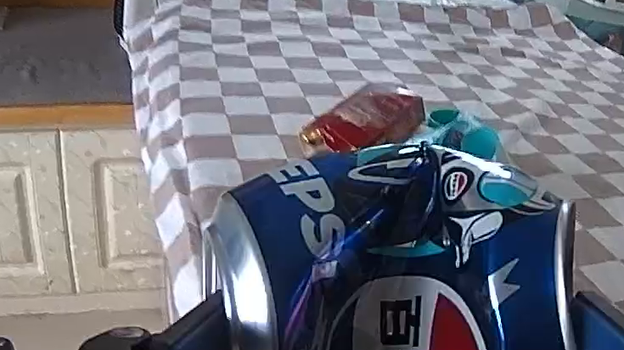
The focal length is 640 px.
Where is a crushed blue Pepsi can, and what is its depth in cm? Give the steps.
Position in the image: (396, 286)
Endpoints: (227, 315), (570, 299)
Size in pixels = sqrt((570 - 227)**2 + (315 - 299)**2) = 343 px
Real size ~ 6.9 cm
Distance = focal length * real size / size in pixels = 640 * 6.9 / 343 = 12.9 cm
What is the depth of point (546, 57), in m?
0.863
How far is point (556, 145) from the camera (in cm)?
57.1
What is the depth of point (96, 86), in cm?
104.5
